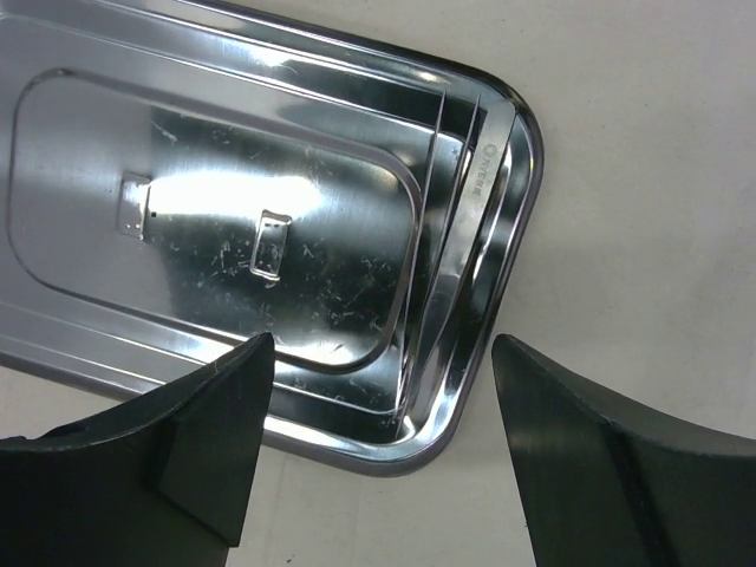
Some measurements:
Work out how far the gripper fingertips are from the tray at <225, 174>. Measure in cm. Round it. Return JSON. Answer: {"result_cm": 9}
